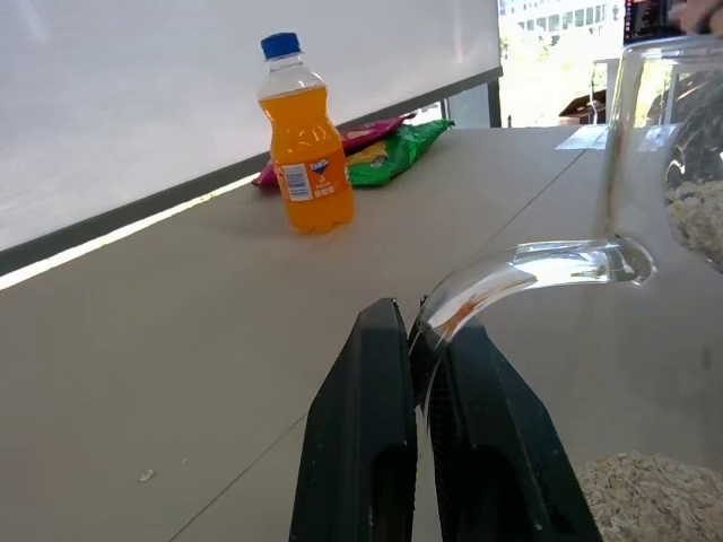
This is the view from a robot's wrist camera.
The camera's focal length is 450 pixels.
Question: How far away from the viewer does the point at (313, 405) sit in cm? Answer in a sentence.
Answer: The distance between the camera and the point at (313, 405) comes out to 7.0 centimetres.

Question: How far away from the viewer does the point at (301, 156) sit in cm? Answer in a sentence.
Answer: The distance between the camera and the point at (301, 156) comes out to 37.6 centimetres.

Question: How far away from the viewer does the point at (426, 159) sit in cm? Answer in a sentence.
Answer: The distance between the camera and the point at (426, 159) comes out to 55.7 centimetres.

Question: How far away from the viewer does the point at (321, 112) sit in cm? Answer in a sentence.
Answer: The distance between the camera and the point at (321, 112) comes out to 37.9 centimetres.

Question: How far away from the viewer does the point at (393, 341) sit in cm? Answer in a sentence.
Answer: The distance between the camera and the point at (393, 341) comes out to 7.5 centimetres.

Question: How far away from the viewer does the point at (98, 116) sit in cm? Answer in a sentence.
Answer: The distance between the camera and the point at (98, 116) comes out to 60.7 centimetres.

